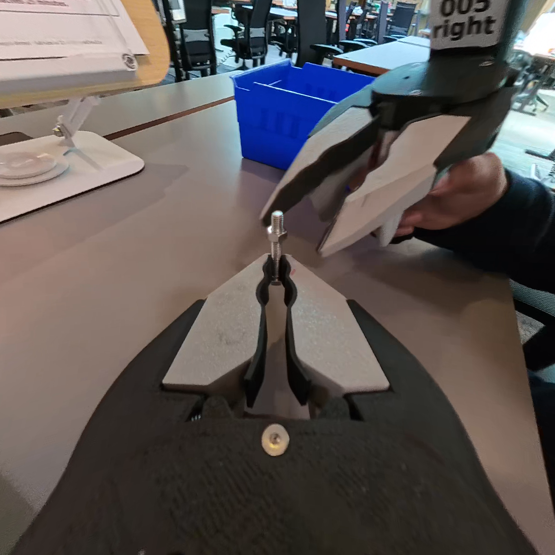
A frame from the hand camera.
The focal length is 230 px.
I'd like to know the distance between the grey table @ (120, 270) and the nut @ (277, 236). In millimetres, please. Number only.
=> 175
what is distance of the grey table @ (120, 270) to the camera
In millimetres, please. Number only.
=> 215
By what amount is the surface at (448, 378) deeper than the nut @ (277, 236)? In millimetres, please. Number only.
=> 66
